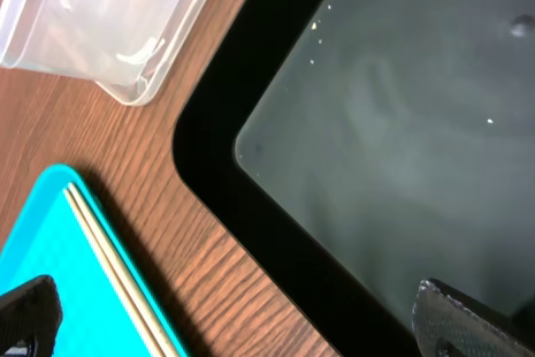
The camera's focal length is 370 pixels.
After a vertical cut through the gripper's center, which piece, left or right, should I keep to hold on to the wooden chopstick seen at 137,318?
Left

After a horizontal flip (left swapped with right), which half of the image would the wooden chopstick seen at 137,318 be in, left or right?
Right

